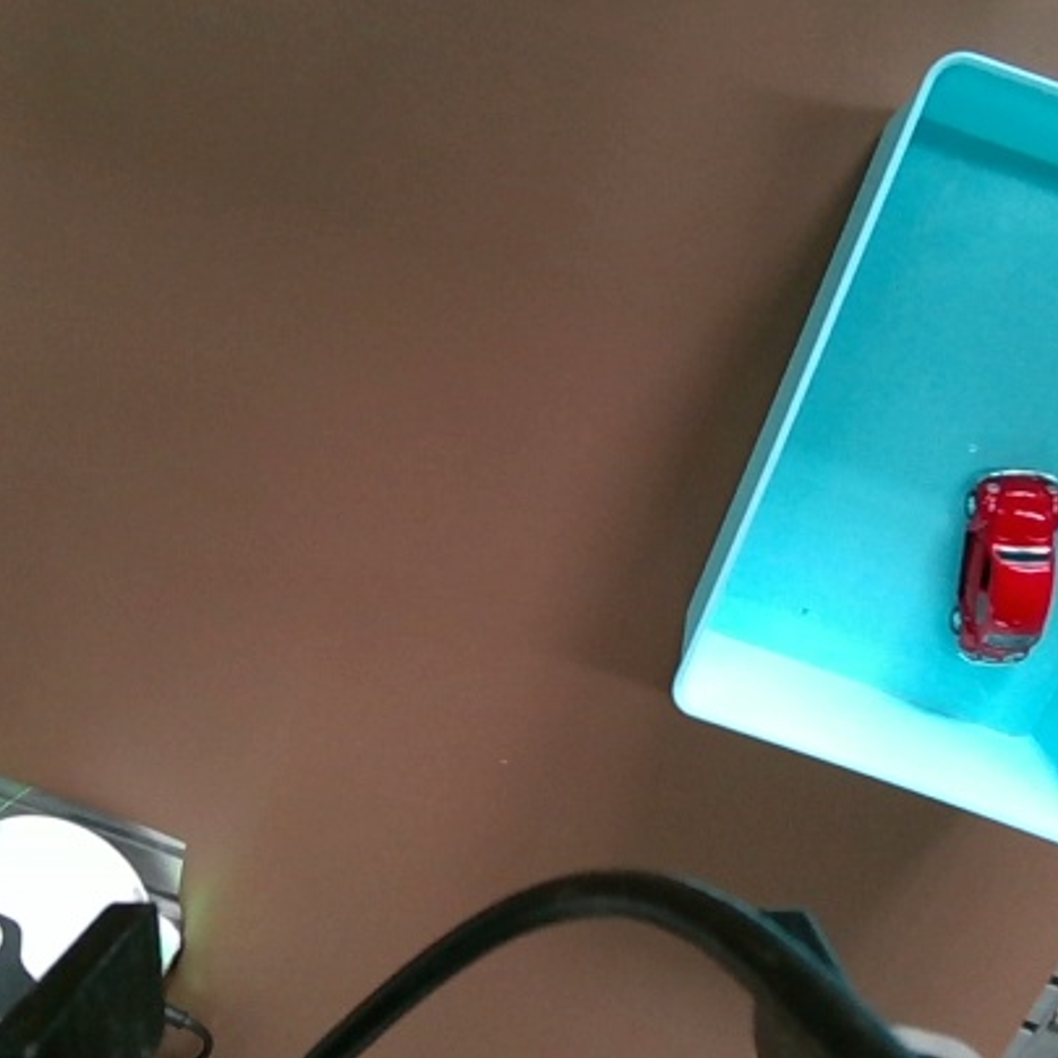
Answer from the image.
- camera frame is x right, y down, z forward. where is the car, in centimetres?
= 25.0, -2.9, 52.1
